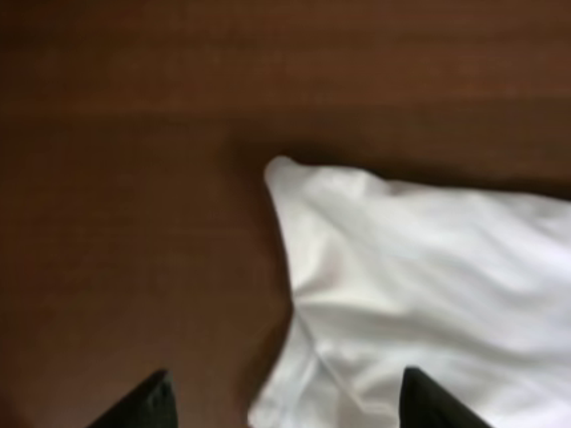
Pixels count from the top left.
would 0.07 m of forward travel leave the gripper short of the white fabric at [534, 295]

yes

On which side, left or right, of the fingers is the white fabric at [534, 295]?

right

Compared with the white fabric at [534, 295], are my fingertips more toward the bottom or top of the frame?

bottom

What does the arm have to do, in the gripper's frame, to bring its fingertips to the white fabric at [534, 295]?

right: 0.150 m; down: 0.076 m; forward: 0.152 m

